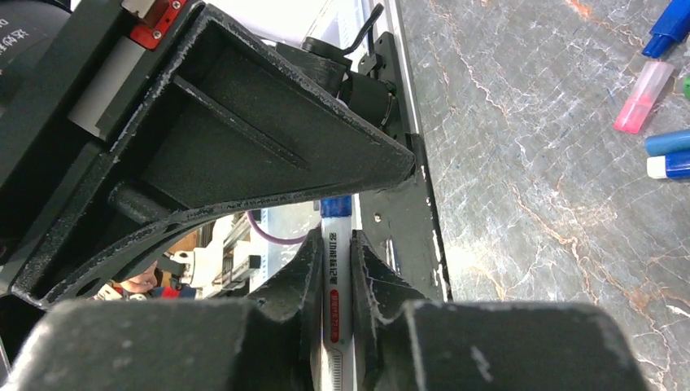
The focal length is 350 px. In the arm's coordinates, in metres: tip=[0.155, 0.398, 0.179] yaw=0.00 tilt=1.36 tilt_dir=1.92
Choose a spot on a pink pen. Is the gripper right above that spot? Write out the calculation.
Pink pen: at (657, 69)
Where the gripper would land: (339, 236)
Gap right in the picture ≈ 0.079 m
Gap up in the picture ≈ 0.096 m
Picture right, in the arm's axes = (cos(yaw), sin(yaw)) = (cos(0.00), sin(0.00)) = (1.000, 0.000)
Picture up, in the arm's axes = (-sin(yaw), cos(yaw)) = (0.000, 1.000)
Move = gap right × picture right + gap up × picture up = 0.079 × (1.000, 0.000) + 0.096 × (0.000, 1.000) = (0.079, 0.096) m
Target = tip + move = (0.155, 0.398) + (0.079, 0.096) = (0.234, 0.494) m
Distance to move = √(0.079² + 0.096²) = 0.124 m
Lined up (within 0.02 m)? 0.124 ≥ 0.02, so no
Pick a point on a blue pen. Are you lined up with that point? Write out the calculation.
Blue pen: at (669, 166)
Where the gripper would land: (339, 236)
Gap right in the picture ≈ 0.073 m
Gap up in the picture ≈ 0.041 m
Picture right, in the arm's axes = (cos(yaw), sin(yaw)) = (cos(0.00), sin(0.00)) = (1.000, 0.000)
Picture up, in the arm's axes = (-sin(yaw), cos(yaw)) = (0.000, 1.000)
Move = gap right × picture right + gap up × picture up = 0.073 × (1.000, 0.000) + 0.041 × (0.000, 1.000) = (0.073, 0.041) m
Target = tip + move = (0.155, 0.398) + (0.073, 0.041) = (0.228, 0.439) m
Distance to move = √(0.073² + 0.041²) = 0.084 m
Lined up (within 0.02 m)? 0.084 ≥ 0.02, so no
